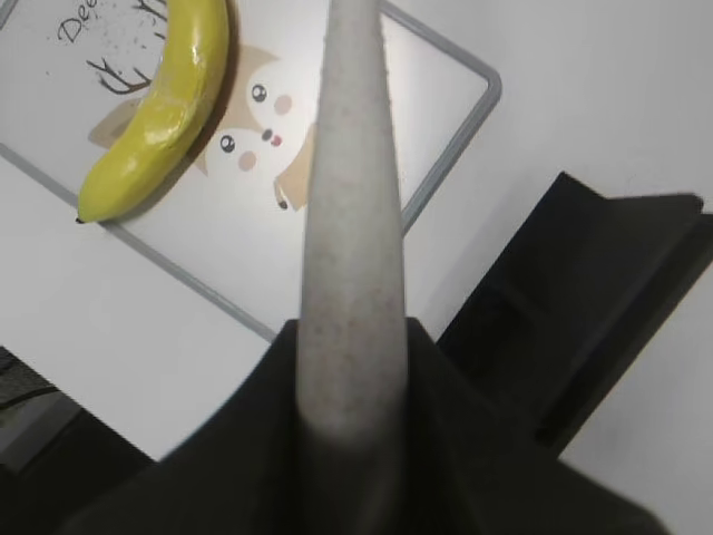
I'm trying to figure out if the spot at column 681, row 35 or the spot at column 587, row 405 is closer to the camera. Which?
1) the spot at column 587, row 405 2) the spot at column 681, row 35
1) the spot at column 587, row 405
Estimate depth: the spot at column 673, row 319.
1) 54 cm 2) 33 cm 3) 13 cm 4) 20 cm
2) 33 cm
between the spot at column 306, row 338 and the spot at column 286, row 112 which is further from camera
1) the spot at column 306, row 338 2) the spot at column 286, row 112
2) the spot at column 286, row 112
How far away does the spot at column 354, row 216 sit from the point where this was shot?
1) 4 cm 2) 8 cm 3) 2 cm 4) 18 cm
2) 8 cm
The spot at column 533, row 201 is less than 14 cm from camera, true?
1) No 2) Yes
1) No
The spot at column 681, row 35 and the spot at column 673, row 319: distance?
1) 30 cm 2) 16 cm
2) 16 cm
